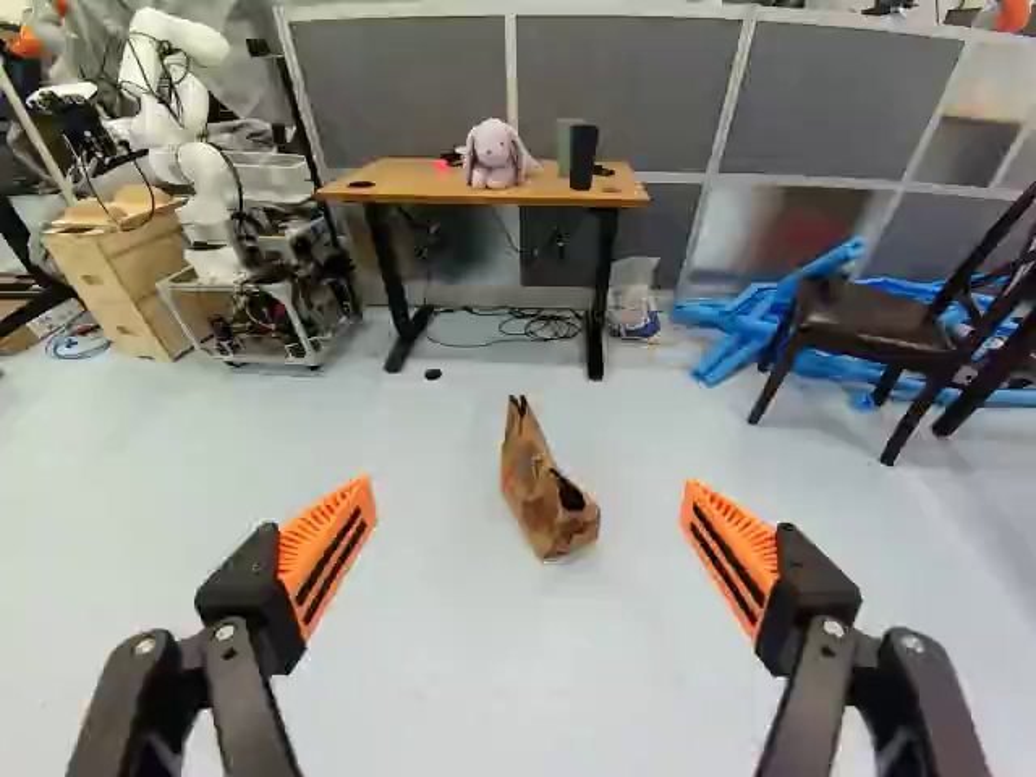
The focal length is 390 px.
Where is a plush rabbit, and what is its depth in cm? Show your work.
Location: (494, 156)
Edge pixels: (466, 174), (521, 139)
Span in the image = √((521 − 466)² + (174 − 139)²) = 65 px
True span ≈ 19.9 cm
Distance = focal length × true span ÷ span in the image = 390 × 19.9 ÷ 65 = 119.4 cm
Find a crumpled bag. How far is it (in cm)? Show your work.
Location: (544, 489)
Edge pixels: (503, 435), (579, 548)
Span in the image = √((579 − 503)² + (548 − 435)²) = 136 px
True span ≈ 35.9 cm
Distance = focal length × true span ÷ span in the image = 390 × 35.9 ÷ 136 = 102.9 cm
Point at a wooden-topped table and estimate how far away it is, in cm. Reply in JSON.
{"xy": [381, 182], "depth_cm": 128.6}
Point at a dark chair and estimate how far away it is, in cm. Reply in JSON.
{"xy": [865, 324], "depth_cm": 114.0}
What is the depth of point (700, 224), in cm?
177.6
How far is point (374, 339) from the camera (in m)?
1.849
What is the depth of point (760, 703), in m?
0.805
